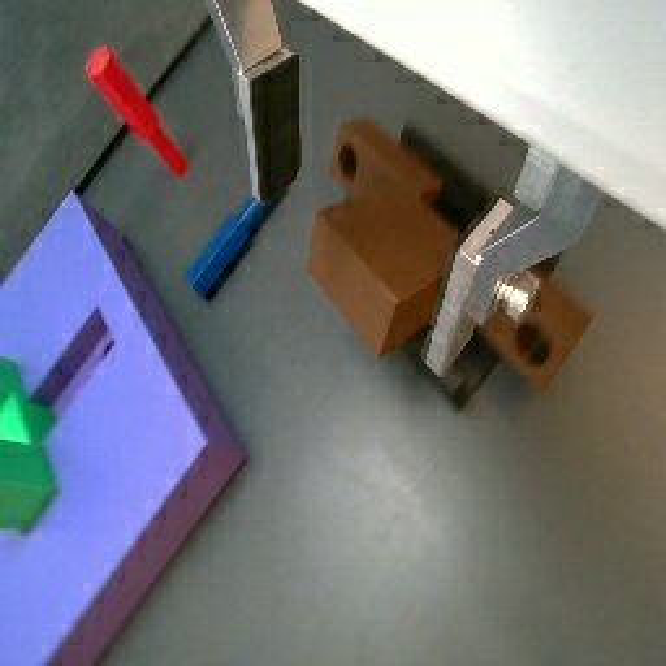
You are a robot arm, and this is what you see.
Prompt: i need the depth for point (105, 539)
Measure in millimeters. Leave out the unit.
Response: 252

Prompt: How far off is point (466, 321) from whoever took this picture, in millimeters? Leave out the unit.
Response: 125

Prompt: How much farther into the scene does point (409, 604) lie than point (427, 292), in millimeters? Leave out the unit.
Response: 34

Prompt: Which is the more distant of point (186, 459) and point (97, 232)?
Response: point (97, 232)

